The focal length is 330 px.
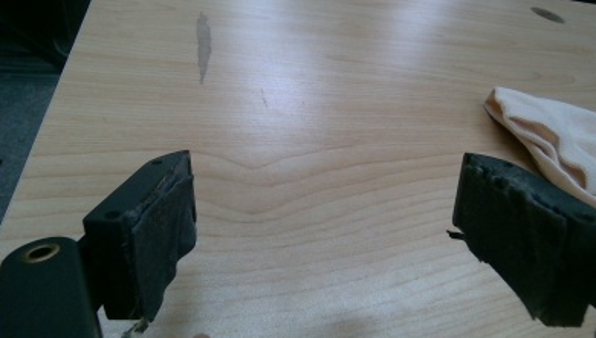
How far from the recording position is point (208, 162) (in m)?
0.151

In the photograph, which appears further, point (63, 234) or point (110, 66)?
point (110, 66)

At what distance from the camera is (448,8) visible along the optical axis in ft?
1.269

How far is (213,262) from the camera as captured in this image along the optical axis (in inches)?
4.74

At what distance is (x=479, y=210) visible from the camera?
0.089 meters

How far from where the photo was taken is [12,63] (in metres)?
1.035

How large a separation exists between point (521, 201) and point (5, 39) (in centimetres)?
140.7

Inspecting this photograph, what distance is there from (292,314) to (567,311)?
0.250ft

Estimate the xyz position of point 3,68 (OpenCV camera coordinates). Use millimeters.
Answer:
(-925, -317, 1014)

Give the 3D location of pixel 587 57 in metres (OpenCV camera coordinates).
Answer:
(0.325, -0.126, 0.375)

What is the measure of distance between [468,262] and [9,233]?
0.583ft

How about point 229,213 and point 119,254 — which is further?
point 229,213

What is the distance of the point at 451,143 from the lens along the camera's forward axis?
8.05 inches

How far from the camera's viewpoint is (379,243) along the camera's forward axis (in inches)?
5.61

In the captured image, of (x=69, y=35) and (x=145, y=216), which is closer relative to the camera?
(x=145, y=216)

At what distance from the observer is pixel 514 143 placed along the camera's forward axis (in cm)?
22.1

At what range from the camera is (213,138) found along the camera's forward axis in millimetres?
162

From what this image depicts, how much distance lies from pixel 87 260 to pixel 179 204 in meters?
0.025

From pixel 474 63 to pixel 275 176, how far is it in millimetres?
238

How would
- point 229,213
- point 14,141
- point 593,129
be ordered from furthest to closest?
point 14,141 > point 593,129 > point 229,213

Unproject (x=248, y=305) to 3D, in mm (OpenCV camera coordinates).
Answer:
(-17, 46, 113)

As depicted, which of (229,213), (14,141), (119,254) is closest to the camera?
(119,254)
